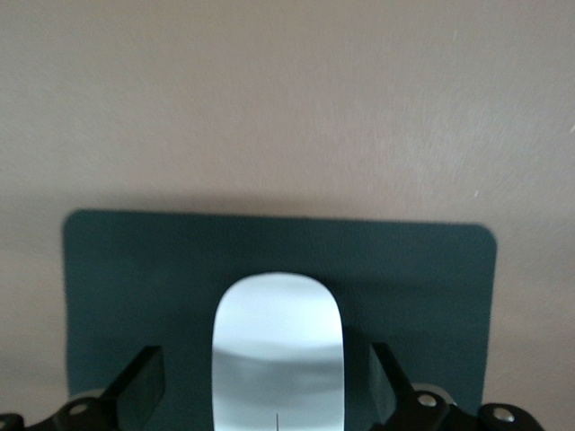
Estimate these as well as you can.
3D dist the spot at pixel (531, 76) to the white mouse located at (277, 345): 16.2 centimeters
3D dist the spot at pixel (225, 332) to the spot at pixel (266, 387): 2.9 centimeters
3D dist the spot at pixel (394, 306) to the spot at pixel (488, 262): 4.8 centimeters
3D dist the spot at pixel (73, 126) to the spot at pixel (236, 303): 11.4 centimeters
